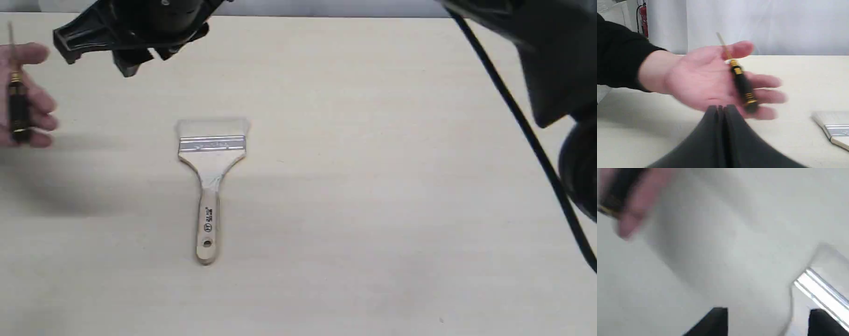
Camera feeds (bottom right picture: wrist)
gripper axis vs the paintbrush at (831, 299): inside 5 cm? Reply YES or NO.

NO

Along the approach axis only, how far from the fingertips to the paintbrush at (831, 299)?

18.1 cm

